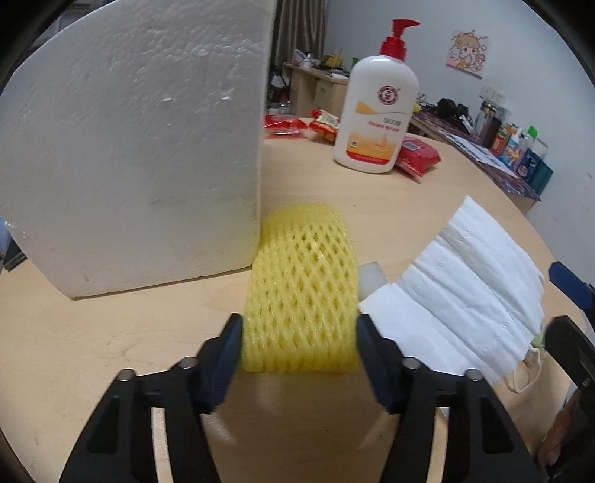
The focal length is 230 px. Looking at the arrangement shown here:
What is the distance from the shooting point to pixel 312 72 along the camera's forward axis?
1.423m

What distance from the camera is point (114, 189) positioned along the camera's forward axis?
7.0 cm

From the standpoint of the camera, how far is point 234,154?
8.3cm

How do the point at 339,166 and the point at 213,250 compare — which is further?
the point at 339,166

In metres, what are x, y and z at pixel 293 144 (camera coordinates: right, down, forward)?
(-0.007, -0.153, 0.281)

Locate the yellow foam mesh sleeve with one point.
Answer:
(299,294)

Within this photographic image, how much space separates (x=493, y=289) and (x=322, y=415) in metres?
0.132

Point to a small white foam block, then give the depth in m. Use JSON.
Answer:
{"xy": [370, 279], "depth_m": 0.146}

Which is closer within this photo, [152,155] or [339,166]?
[152,155]

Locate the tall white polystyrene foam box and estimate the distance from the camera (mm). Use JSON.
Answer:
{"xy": [130, 149], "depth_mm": 62}

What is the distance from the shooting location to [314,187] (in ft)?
0.715

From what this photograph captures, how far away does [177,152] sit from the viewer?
7.2 cm

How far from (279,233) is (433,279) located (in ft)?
0.343

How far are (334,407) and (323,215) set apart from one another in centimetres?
12.0

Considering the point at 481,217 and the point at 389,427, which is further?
the point at 481,217

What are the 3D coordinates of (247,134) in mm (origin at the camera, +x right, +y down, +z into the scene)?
(-20, -48, 79)

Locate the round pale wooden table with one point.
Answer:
[93,334]

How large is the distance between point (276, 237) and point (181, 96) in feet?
0.326

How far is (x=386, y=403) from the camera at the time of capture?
0.064 metres

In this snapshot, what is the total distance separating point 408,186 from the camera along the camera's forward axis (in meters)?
0.252

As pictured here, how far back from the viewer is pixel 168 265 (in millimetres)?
118
